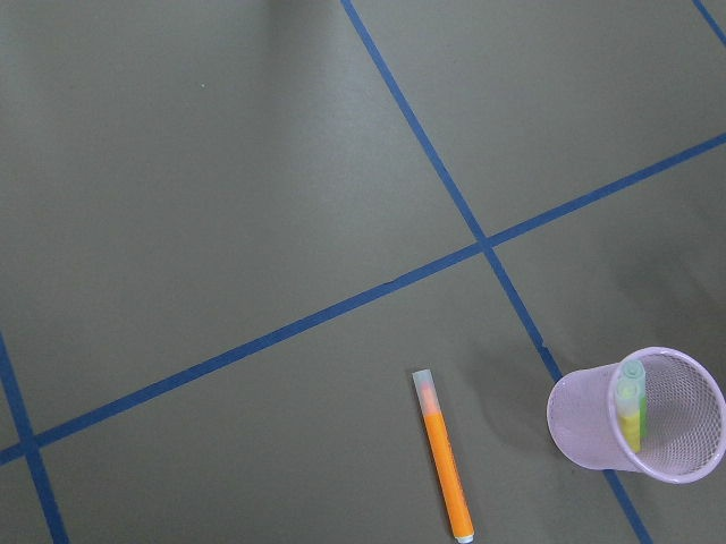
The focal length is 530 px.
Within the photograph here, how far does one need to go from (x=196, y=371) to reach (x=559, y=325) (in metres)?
0.315

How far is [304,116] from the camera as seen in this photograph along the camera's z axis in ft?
1.628

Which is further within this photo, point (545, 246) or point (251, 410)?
point (545, 246)

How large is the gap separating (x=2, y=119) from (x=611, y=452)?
56.1 cm

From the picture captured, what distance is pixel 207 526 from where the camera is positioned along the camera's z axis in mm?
388

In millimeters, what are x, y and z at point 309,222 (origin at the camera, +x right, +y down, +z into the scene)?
(-48, -46, 467)

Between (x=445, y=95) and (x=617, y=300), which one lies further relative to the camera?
(x=445, y=95)

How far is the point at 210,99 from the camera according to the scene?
487 mm

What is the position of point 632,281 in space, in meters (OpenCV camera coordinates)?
(0.254, 0.007, 0.496)

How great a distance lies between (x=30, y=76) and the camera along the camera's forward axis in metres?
0.469

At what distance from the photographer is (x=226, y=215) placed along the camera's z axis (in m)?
0.458

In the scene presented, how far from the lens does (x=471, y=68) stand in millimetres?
539

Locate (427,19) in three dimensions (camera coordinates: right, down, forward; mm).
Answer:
(67, -266, 549)

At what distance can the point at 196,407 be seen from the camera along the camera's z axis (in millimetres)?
410

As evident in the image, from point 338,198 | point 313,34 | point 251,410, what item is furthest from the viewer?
point 313,34

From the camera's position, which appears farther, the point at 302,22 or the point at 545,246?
the point at 302,22

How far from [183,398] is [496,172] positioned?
13.63 inches

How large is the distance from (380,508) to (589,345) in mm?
232

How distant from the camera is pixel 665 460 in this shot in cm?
38.4

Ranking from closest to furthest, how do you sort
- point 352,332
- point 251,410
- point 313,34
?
point 251,410 < point 352,332 < point 313,34

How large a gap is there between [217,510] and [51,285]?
221 mm

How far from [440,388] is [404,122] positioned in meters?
0.253

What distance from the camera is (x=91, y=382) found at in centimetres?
40.5
